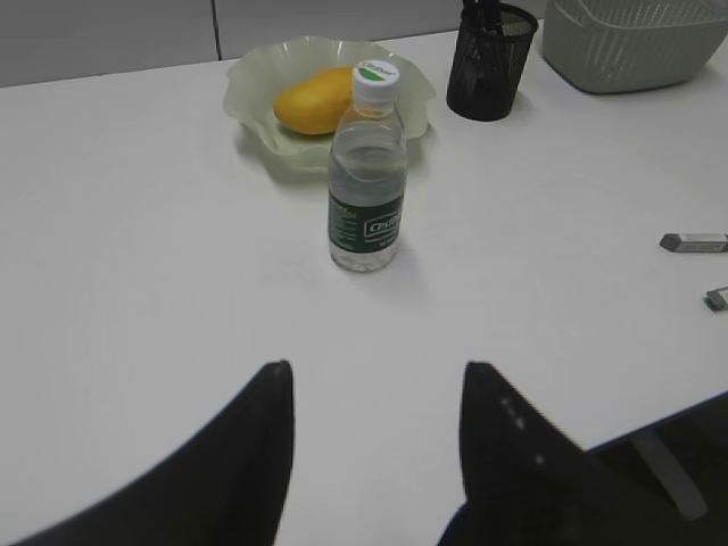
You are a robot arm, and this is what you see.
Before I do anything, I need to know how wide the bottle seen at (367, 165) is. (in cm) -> 5.4 cm
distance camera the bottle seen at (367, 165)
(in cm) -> 37.8 cm
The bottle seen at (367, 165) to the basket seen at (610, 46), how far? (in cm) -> 38.6 cm
